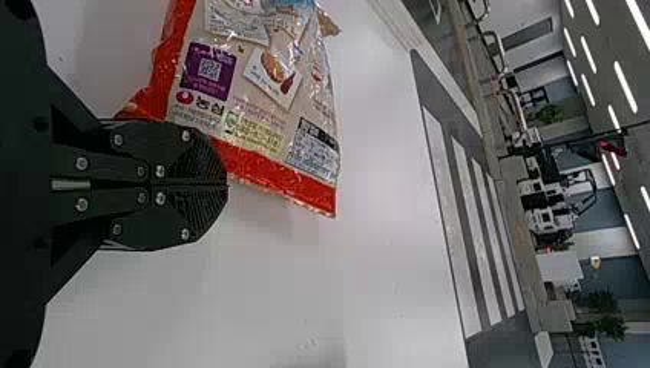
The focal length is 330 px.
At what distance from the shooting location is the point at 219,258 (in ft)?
0.720

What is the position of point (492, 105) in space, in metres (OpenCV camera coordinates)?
(3.629, -1.733, 7.399)

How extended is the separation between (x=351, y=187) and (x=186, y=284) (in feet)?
0.710

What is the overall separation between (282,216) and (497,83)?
8214 mm

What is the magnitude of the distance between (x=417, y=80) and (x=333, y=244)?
3.649 meters

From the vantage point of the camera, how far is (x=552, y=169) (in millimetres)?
8880

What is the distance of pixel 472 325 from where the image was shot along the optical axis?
300.8 centimetres

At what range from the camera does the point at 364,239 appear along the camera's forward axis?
14.43 inches

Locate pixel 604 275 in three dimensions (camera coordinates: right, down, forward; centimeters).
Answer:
(980.6, 331.6, 1179.1)

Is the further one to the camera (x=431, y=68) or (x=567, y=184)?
(x=567, y=184)

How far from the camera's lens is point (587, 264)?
11991mm

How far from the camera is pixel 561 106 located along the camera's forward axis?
12991mm

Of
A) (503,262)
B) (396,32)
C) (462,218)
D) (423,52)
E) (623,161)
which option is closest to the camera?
(396,32)

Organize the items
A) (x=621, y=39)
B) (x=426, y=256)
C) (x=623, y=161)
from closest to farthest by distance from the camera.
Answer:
(x=426, y=256)
(x=621, y=39)
(x=623, y=161)

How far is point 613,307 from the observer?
37.555ft

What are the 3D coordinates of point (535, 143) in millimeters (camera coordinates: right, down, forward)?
(5174, -988, 8329)

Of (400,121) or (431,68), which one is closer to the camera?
(400,121)

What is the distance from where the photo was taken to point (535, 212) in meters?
7.911

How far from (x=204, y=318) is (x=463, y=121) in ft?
18.172

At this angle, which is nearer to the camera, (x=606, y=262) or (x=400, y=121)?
(x=400, y=121)

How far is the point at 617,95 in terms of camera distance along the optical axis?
7932 mm

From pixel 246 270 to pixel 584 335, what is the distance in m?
15.607

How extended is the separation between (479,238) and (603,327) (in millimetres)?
11487
